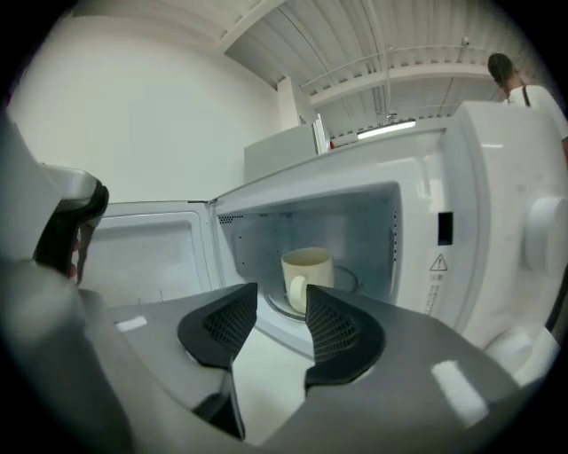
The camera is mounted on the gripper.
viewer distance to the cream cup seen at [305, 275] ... 0.172 metres
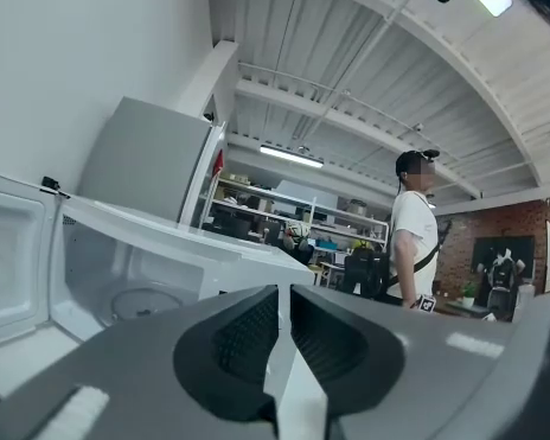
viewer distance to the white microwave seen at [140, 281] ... 0.429 metres
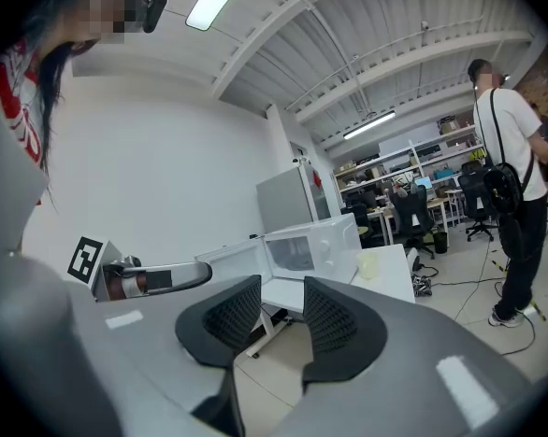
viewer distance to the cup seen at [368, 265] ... 0.449 metres
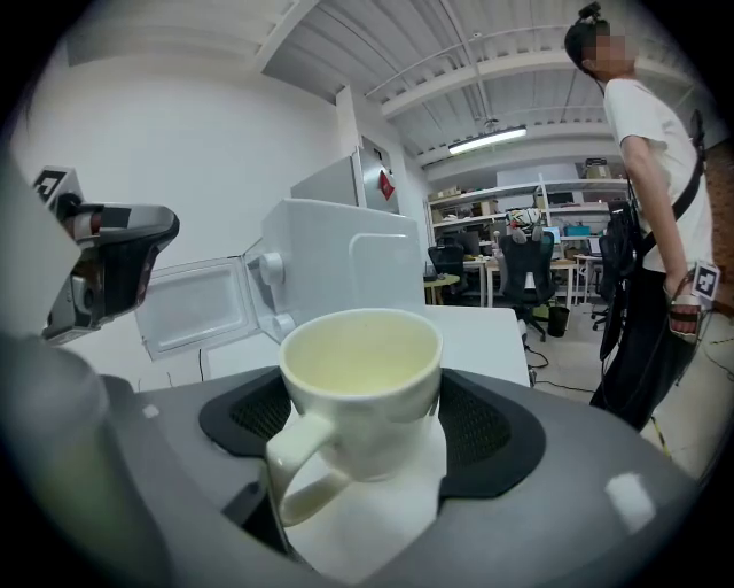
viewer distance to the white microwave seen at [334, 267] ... 0.201 metres
